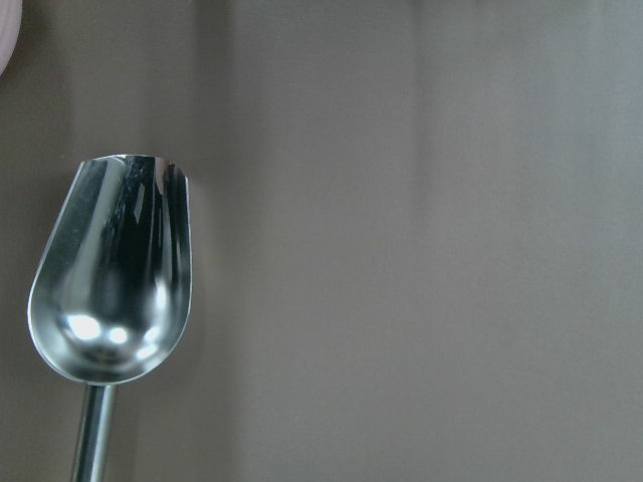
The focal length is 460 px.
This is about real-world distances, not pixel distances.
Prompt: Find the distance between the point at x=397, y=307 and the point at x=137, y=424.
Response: Roughly 20.4 centimeters in a straight line.

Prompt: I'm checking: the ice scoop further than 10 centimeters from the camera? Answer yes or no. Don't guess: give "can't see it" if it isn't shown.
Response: yes

